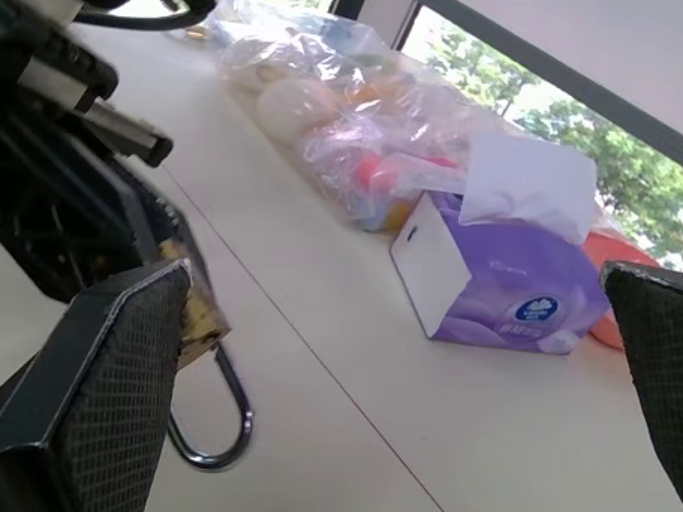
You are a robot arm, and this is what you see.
Please tell me the depth of the spot at pixel (x=523, y=156) as seen from the camera. Answer: Approximately 40.8 cm.
Please tell me the depth of the spot at pixel (x=554, y=15) as seen from the camera. Answer: Approximately 71.9 cm.
Please tell me the depth of the spot at pixel (x=444, y=286) as seen from the camera. Answer: Approximately 39.4 cm.
Please tell me the depth of the spot at pixel (x=152, y=415) as seen from the camera. Answer: Approximately 7.9 cm.
Please tell me the depth of the spot at pixel (x=123, y=357) as seen from the camera. Answer: Approximately 7.1 cm.
Please tell me the depth of the spot at pixel (x=358, y=133) as seen from the camera. Answer: Approximately 48.6 cm.
camera to the spot at pixel (x=208, y=113) distance pls Answer: Estimated at 56.4 cm.
dist the spot at pixel (x=208, y=113) to the spot at pixel (x=123, y=357)? Answer: The distance is about 52.6 cm.
